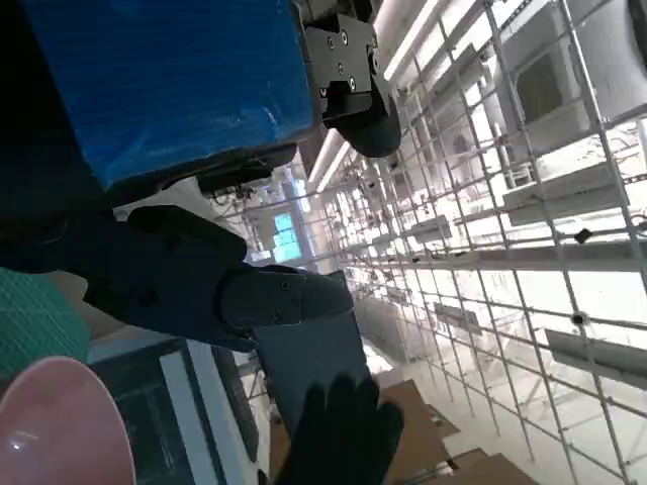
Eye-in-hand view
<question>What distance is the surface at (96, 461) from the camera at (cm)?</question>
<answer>39.8 centimetres</answer>
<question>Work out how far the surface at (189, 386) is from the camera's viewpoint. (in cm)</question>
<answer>110.5 centimetres</answer>
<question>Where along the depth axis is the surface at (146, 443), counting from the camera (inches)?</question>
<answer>54.1 inches</answer>
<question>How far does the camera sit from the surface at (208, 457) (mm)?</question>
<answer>1085 millimetres</answer>
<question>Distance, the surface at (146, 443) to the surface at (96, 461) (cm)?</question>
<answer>115.2 centimetres</answer>
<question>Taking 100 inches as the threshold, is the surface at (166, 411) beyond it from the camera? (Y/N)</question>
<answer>N</answer>
